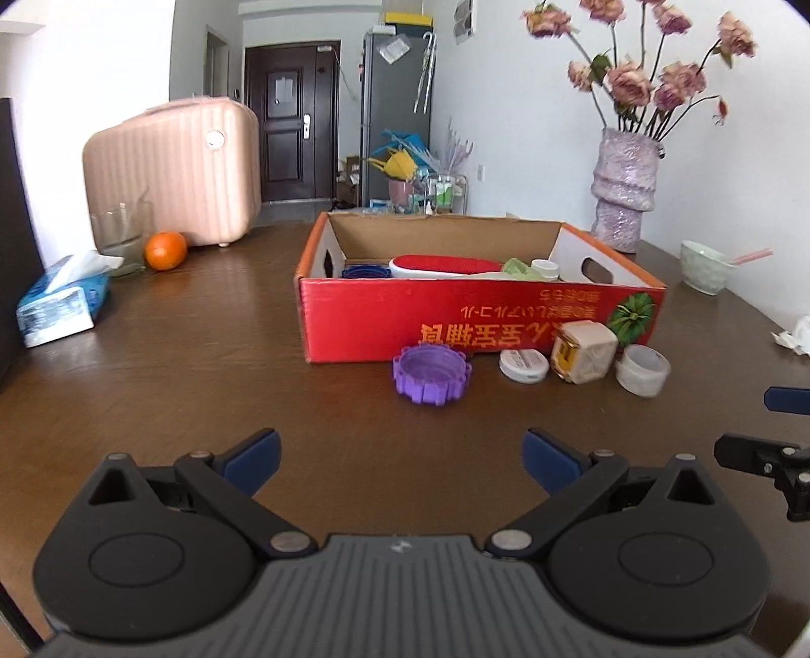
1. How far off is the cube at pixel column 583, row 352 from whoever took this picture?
268 millimetres from the camera.
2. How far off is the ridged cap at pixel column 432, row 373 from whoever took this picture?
262 millimetres from the camera.
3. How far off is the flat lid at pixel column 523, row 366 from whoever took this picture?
288 millimetres from the camera.
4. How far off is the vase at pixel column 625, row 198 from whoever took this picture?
587 millimetres from the camera.
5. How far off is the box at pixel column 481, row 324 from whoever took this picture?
288 millimetres from the camera.
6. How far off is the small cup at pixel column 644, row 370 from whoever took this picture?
261 millimetres from the camera.
